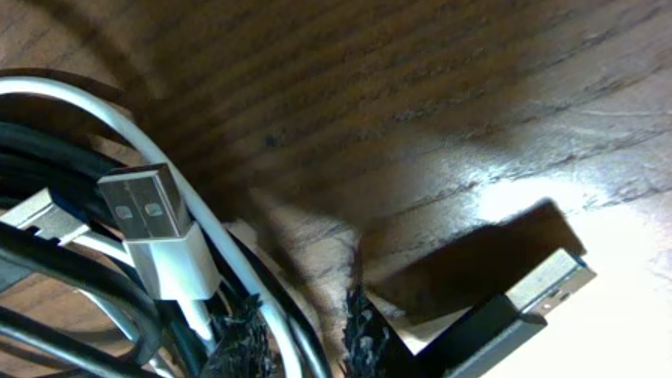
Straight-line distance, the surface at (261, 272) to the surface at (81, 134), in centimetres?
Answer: roughly 4.3 centimetres
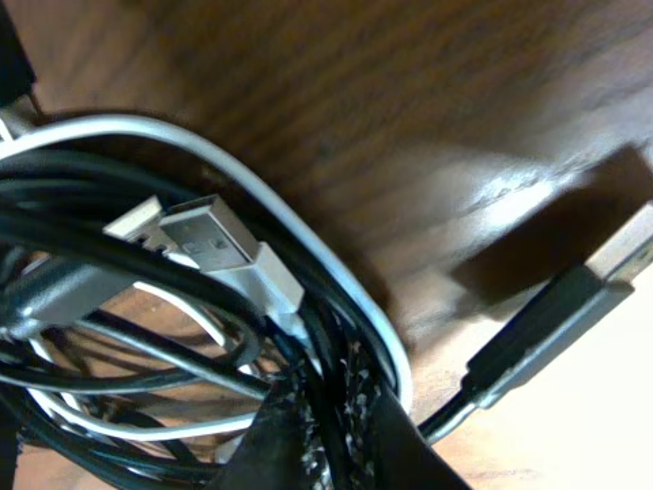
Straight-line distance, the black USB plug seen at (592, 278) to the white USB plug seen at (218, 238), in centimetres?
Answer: roughly 6.4 centimetres
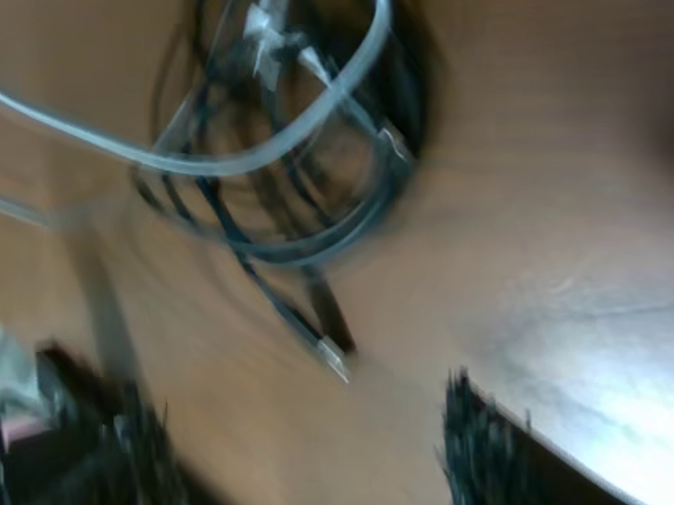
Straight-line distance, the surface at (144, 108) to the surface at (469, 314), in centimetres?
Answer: roughly 25.8 centimetres
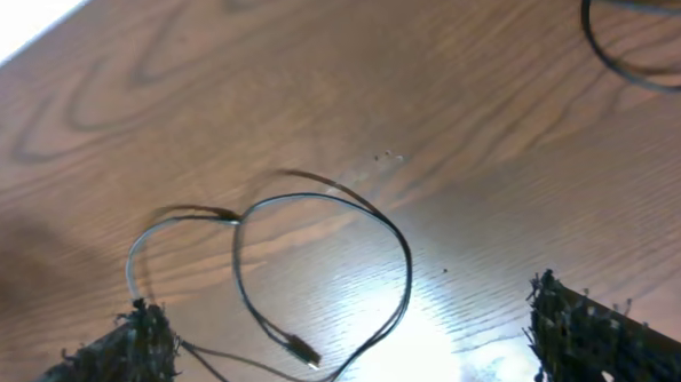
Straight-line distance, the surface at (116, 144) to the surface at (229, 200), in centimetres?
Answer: roughly 15.2 centimetres
